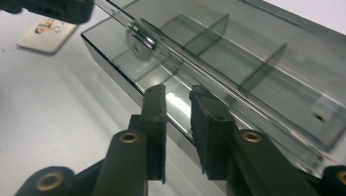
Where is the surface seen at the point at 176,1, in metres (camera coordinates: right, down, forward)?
(0.003, -0.103, 0.231)

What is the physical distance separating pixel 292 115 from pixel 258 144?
0.13 m

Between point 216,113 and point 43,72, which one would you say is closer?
point 216,113

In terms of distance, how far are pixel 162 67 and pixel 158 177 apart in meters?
0.14

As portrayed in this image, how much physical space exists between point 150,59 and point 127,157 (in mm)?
164

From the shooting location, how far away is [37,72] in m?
0.22

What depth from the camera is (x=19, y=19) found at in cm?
27.1

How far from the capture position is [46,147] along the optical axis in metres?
0.17

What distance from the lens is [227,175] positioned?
76 millimetres

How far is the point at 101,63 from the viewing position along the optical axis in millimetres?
182

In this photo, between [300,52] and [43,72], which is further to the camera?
[43,72]

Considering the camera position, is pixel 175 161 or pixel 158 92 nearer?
pixel 158 92

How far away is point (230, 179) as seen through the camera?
74 millimetres

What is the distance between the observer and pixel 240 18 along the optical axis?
20.1 cm

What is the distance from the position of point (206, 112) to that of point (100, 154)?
118mm

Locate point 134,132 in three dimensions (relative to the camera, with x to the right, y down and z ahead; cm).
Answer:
(-1.3, 1.1, 7.1)

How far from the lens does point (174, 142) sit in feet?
0.55
